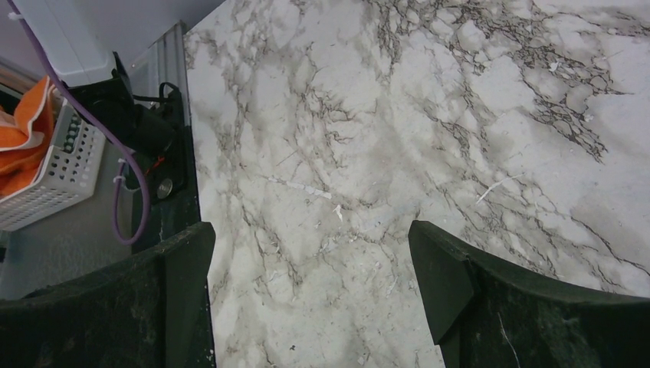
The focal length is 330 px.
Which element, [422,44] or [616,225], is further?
[422,44]

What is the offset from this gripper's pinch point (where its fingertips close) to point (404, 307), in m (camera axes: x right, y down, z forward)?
(0.068, 0.078, 0.114)

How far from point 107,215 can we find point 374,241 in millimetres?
450

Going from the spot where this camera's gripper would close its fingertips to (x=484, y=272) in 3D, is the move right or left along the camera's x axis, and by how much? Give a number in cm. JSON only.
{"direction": "right", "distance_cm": 4.7}

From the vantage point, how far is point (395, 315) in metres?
0.265

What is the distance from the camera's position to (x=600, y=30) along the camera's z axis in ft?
0.879

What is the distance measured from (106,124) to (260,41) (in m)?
0.238

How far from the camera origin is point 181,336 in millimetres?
113

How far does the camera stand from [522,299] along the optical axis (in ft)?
0.217

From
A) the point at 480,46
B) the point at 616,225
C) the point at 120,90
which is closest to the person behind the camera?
the point at 616,225

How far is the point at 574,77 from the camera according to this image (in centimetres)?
26.4

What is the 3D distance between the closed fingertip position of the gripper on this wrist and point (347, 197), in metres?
0.179

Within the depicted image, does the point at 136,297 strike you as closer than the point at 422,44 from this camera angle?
Yes

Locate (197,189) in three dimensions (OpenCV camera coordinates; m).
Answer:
(-0.174, 0.005, 0.443)

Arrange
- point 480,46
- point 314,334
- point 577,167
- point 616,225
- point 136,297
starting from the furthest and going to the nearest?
point 480,46 > point 314,334 > point 577,167 > point 616,225 > point 136,297

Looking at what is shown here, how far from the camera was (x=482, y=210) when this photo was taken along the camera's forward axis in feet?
0.859

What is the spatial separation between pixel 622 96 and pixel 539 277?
24.7 centimetres

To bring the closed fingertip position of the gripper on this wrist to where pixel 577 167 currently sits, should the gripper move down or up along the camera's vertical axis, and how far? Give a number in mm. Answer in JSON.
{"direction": "up", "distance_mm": 32}

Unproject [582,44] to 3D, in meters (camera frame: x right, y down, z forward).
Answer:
(0.210, -0.117, 0.270)

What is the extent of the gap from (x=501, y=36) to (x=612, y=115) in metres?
0.120

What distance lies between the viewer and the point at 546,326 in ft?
0.193

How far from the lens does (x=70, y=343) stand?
64 mm

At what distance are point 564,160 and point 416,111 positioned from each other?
130 millimetres

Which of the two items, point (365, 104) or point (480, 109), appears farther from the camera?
point (365, 104)

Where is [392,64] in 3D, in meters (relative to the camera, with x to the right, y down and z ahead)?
(0.071, -0.131, 0.358)

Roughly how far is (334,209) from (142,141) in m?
0.308

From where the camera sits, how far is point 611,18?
26.7 cm
